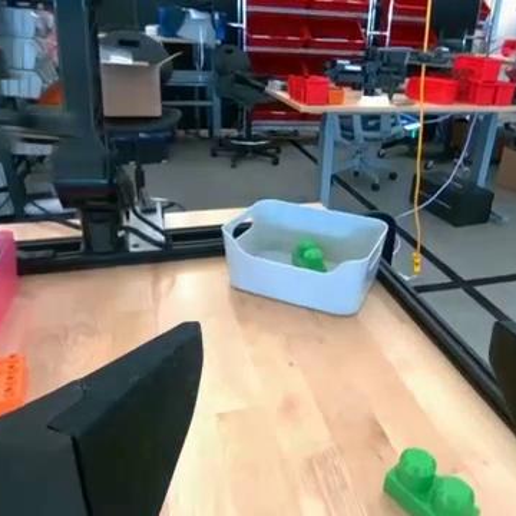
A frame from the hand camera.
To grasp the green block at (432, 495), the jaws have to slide right.
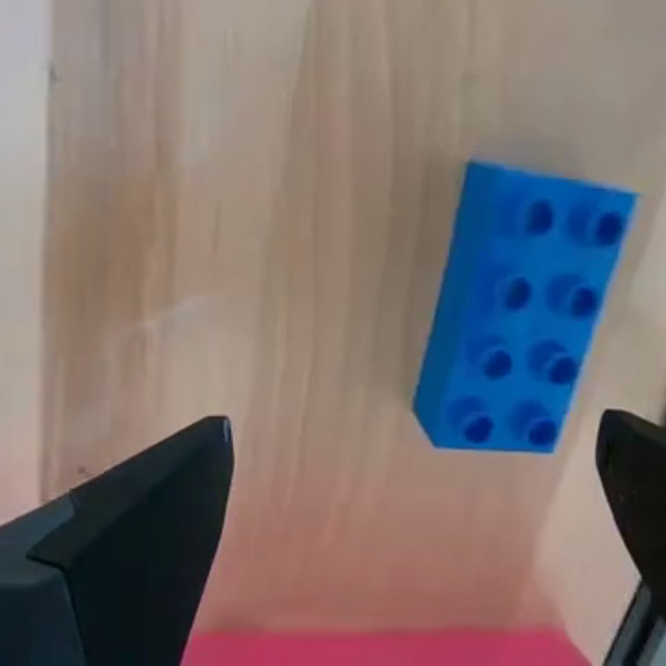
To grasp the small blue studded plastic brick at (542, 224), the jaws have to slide right.
